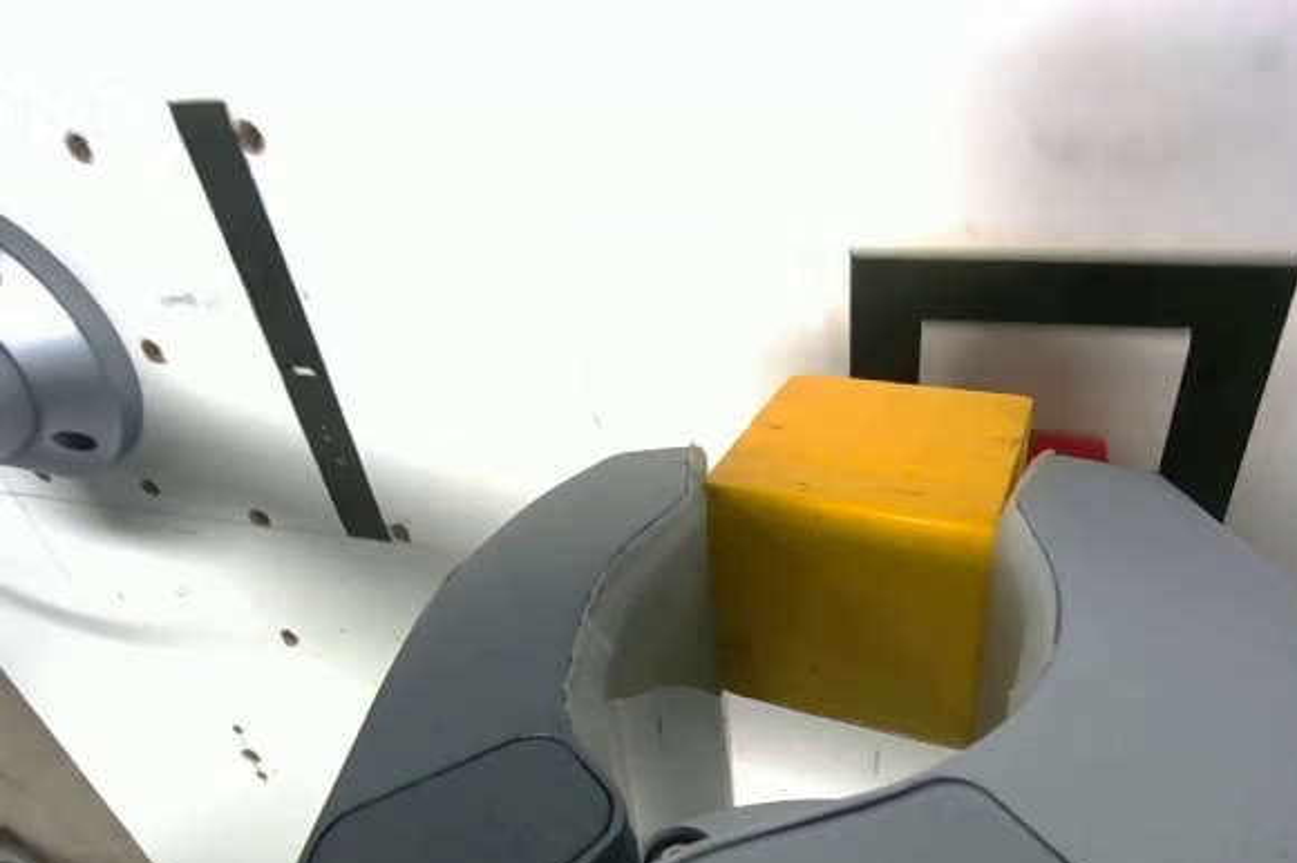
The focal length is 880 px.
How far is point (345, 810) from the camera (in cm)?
7.3
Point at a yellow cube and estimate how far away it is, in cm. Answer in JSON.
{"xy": [862, 560], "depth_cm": 11.2}
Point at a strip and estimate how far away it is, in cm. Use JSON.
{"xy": [280, 314], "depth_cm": 27.5}
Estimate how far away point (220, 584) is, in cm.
37.2
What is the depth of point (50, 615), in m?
0.431
